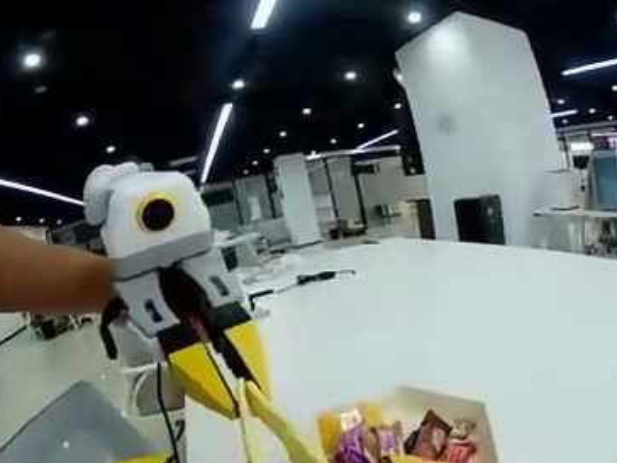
Estimate the real-world distance between the spot at pixel (183, 355) and the spot at pixel (188, 77). (in meters) They're about 3.94 m apart.
If I'm looking through this camera, how far away is the spot at pixel (348, 122)? (in meters) Roughly 5.77 m from the viewpoint.
i need the depth for the spot at pixel (188, 77)
(in meters) Depth: 3.48 m.
Is the separation between the spot at pixel (183, 355) and the camera under 0.1 m? Write 1 for yes and 0 for no. 0
Looking at this photo, what's the depth of the spot at pixel (370, 338)? (in meters) The spot at pixel (370, 338) sits about 0.65 m away.
